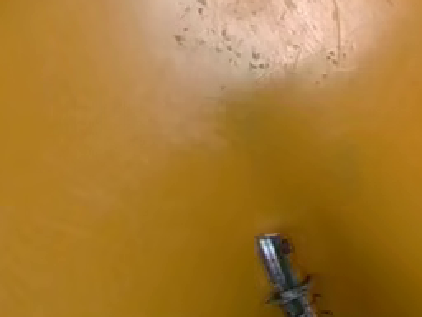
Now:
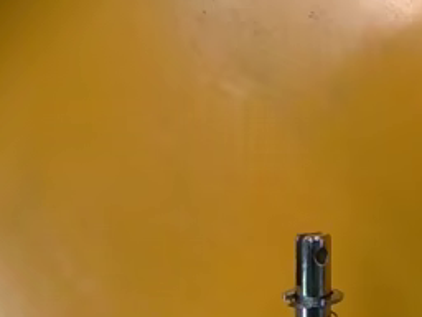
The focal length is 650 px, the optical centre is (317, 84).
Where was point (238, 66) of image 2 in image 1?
[220, 109]
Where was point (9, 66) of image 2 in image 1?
out of view
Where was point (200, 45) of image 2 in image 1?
[172, 72]
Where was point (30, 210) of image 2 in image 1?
out of view
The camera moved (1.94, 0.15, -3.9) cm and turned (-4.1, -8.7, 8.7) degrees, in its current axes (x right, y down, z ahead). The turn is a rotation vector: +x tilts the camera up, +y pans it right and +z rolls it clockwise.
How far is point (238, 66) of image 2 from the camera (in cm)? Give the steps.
Same point in image 1: (220, 109)
Lens distortion: small
Without the rotation = (220, 109) rotated by (4.1, 8.7, -8.7) degrees = (320, 69)
Disparity in x = 320 - 238 = 82 px
Pixels from centre = 320 - 317 = 3 px
Depth = (focal length × move right - pixels from centre × move ahead) / disparity = (650 × 1.94 - 3 × (-3.9)) / 82 = (1261 - (-11.7)) / 82 = 1272.7 / 82 = 15.5 cm
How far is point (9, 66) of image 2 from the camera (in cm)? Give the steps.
Same point in image 1: out of view, so can't triangulate
Depth by eye ≈ 15.9 cm
